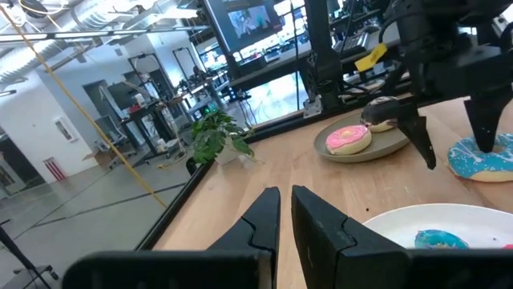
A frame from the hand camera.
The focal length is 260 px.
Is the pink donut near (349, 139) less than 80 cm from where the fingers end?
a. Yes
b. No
a
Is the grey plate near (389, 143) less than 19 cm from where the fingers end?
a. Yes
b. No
b
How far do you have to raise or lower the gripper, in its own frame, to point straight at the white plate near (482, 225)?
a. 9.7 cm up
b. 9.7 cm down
b
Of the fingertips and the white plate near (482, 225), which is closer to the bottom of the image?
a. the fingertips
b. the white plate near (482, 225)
b
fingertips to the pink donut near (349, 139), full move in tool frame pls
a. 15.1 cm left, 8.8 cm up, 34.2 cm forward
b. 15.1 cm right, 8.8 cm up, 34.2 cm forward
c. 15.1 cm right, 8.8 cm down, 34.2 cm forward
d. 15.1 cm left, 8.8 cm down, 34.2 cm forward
c
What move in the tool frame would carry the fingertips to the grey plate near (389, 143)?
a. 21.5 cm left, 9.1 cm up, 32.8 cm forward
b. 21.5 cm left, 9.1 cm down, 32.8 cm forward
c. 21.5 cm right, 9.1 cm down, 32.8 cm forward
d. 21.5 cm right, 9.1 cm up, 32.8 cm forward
c
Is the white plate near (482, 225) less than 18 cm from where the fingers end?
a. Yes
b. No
b
